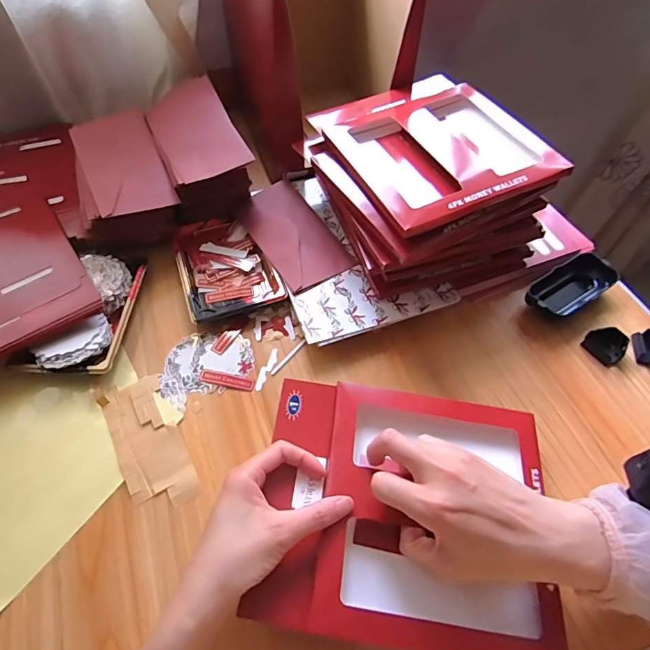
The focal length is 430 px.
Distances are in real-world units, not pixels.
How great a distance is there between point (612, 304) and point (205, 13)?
0.69 m

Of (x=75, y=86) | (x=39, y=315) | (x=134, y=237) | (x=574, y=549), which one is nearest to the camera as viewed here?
(x=574, y=549)

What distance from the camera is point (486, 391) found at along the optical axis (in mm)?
453

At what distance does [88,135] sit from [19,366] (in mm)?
309

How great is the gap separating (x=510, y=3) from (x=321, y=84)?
2.692ft

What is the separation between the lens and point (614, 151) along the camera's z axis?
124.5cm

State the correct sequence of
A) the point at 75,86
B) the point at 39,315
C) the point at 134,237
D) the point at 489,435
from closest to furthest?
the point at 489,435 < the point at 39,315 < the point at 134,237 < the point at 75,86

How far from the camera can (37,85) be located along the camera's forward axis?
2.062 feet

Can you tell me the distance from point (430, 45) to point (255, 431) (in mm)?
759

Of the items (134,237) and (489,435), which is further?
(134,237)

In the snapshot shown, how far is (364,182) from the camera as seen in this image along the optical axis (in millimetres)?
449

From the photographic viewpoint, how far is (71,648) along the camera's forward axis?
319 millimetres

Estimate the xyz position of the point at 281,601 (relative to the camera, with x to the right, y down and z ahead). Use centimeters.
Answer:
(-3.3, 20.7, 31.5)

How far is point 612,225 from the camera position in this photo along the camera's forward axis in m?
1.38

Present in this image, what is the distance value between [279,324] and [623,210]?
4.289ft

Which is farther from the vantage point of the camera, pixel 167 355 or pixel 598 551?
pixel 167 355

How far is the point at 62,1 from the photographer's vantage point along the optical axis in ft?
1.73

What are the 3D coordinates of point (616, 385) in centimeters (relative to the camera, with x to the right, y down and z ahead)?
(30.4, 6.3, 46.0)

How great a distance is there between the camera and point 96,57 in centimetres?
59.8

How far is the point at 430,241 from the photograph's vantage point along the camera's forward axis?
0.43 m

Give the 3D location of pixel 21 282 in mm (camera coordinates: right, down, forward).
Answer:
(-346, -47, 469)

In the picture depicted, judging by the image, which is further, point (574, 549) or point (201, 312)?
point (201, 312)

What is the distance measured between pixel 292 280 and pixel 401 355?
5.97 inches
